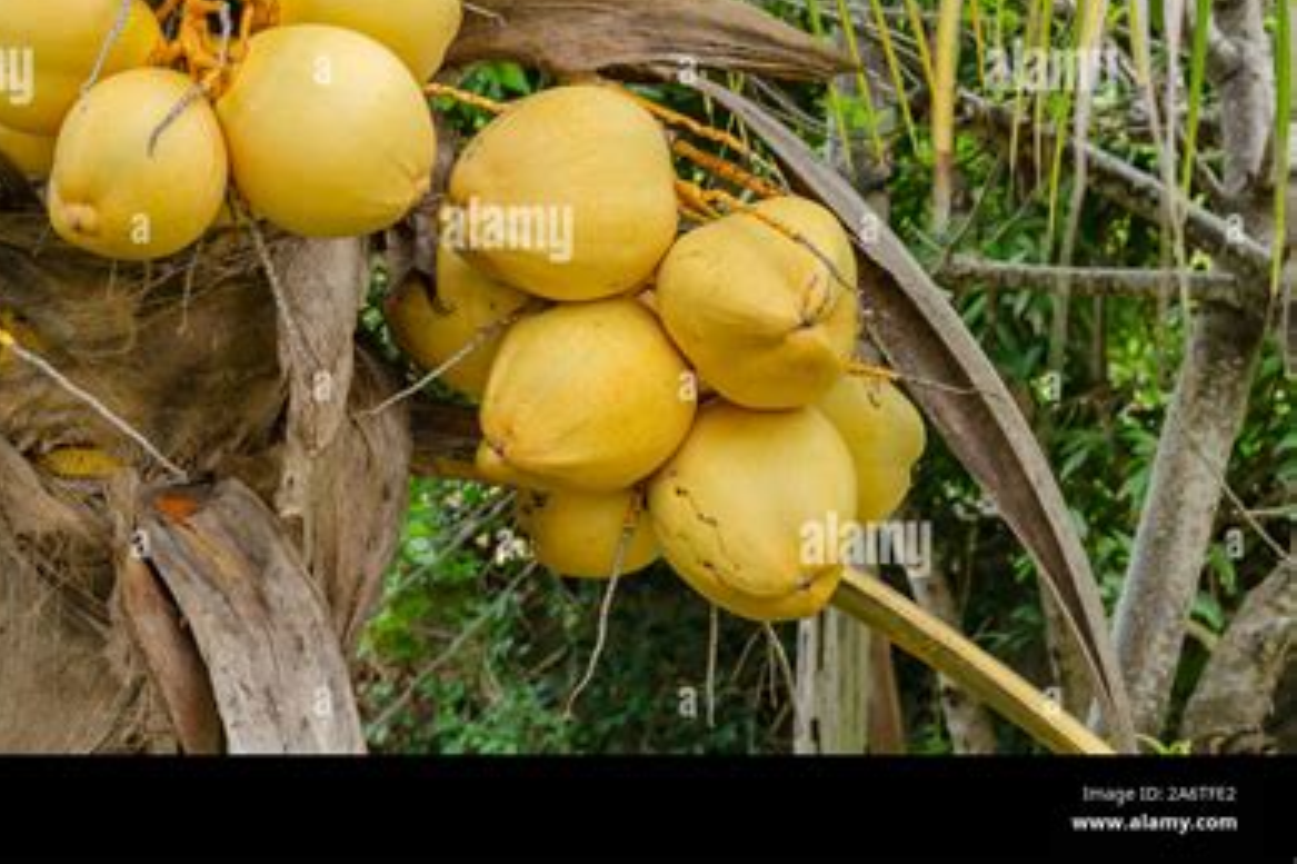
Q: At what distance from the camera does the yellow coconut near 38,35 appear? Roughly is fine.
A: 10 feet
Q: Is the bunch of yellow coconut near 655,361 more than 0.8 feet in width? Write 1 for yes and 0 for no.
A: 1
